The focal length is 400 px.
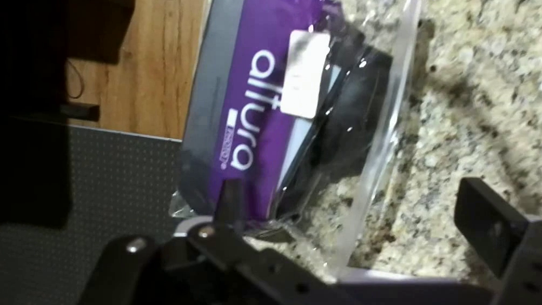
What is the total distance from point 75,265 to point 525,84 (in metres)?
1.546

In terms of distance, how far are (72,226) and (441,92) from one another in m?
1.439

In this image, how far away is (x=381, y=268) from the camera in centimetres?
32.1

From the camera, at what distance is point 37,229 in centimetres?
146.4

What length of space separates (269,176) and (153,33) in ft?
3.550

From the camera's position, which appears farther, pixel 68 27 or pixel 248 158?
pixel 68 27

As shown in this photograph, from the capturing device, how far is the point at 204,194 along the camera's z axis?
0.301 metres

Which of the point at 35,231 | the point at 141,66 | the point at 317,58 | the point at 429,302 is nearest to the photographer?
the point at 429,302

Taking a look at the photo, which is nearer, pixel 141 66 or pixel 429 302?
pixel 429 302

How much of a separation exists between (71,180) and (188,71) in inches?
22.85

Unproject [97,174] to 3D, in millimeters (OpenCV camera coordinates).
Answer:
(-588, 76, 1355)

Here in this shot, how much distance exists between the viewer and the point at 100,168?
4.422 ft

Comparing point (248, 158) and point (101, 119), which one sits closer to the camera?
point (248, 158)

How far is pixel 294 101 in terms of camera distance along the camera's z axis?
249 mm

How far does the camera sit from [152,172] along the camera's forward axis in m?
1.303

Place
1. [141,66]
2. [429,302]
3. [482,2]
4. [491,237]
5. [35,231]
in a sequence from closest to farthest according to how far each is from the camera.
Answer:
[429,302] < [491,237] < [482,2] < [141,66] < [35,231]

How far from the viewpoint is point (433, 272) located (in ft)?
1.022

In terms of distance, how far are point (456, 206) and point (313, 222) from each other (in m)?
0.174

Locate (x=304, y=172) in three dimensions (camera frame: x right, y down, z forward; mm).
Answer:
(24, 14, 277)

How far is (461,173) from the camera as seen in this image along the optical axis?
0.294 meters

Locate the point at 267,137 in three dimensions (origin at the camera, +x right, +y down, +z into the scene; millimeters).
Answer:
(-2, -10, 263)

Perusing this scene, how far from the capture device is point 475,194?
0.145 metres

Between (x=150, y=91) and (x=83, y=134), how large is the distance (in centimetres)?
29.3
